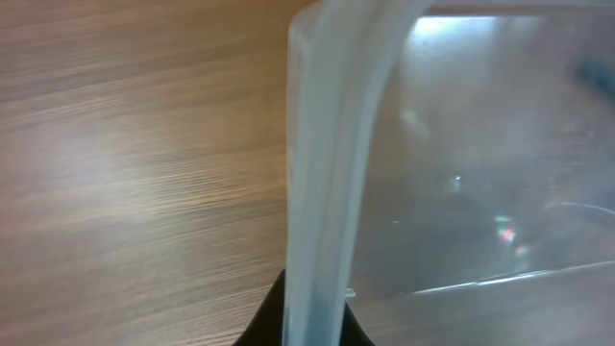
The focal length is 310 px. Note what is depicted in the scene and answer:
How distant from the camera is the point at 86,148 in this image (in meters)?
0.292

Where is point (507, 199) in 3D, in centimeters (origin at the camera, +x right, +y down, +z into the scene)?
(21.5, 2.7, 33.3)

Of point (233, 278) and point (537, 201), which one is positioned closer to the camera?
point (233, 278)

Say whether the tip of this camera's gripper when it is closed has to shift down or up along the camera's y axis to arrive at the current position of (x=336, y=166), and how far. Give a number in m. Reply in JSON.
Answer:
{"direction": "up", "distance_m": 0.041}

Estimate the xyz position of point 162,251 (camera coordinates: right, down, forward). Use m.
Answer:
(-0.137, 0.073, 0.293)

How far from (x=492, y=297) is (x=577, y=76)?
264mm

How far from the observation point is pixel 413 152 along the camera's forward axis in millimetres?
325

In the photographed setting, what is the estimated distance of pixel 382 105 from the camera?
324mm

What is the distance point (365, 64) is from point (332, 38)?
4.5 cm

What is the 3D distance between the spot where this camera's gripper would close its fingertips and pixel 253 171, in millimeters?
221

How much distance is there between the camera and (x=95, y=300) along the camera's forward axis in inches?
11.18

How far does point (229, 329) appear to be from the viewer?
0.295 metres

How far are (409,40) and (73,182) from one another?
0.362 m

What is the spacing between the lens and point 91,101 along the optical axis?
295mm

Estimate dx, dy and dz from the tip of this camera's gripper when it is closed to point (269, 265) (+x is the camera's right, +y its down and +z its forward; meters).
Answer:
(-0.037, 0.055, 0.207)

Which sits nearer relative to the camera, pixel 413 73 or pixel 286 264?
pixel 286 264

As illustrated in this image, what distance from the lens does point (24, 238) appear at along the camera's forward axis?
28.1cm

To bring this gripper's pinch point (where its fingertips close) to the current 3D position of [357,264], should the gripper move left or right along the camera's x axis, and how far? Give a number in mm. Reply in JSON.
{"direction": "right", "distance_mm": 51}

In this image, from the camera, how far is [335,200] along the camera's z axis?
0.317 metres

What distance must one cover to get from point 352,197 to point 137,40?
0.263 meters

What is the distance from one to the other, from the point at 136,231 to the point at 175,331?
100 mm

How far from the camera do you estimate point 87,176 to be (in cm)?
29.1

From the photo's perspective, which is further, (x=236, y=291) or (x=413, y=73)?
(x=413, y=73)

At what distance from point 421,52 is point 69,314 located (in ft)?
1.401

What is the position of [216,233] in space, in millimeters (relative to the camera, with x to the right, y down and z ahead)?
(-88, 56, 299)
